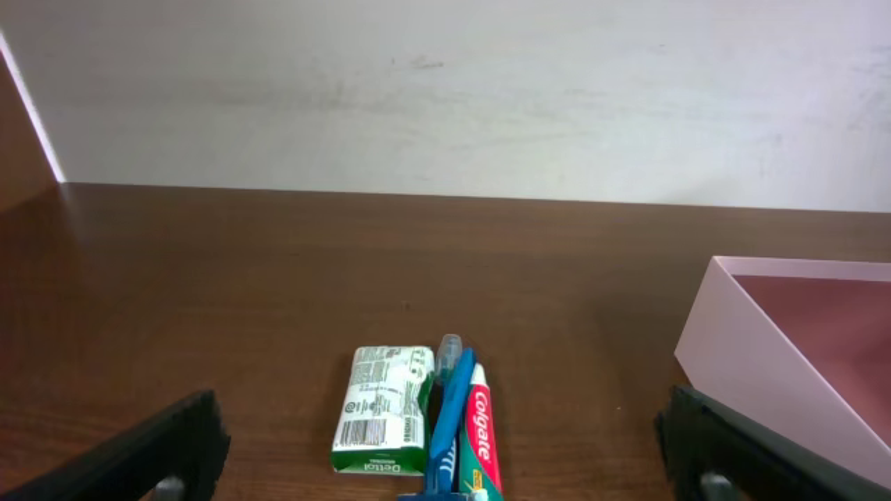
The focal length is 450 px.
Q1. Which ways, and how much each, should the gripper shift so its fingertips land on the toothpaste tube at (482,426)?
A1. 2.1 centimetres right / 14.2 centimetres down / 12.7 centimetres forward

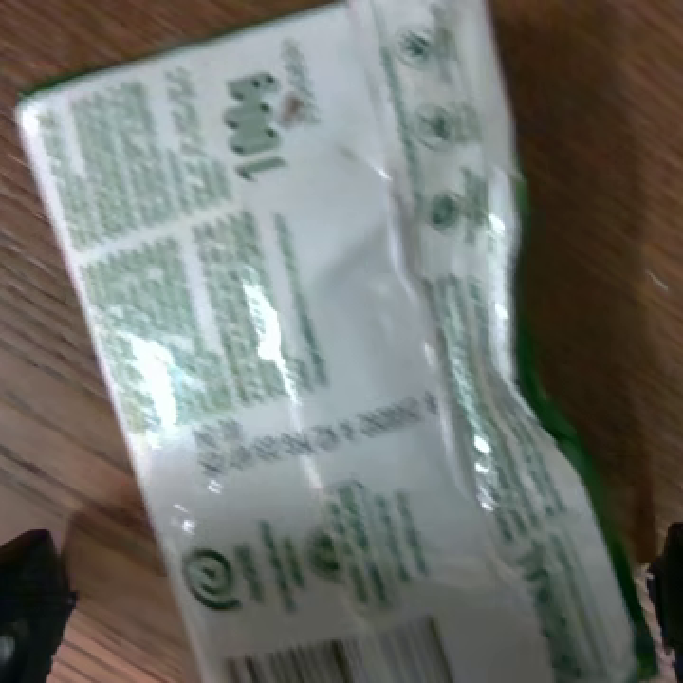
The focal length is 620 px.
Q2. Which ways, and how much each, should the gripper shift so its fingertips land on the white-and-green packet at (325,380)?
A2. 0.3 centimetres left / 3.9 centimetres up / 1.3 centimetres back

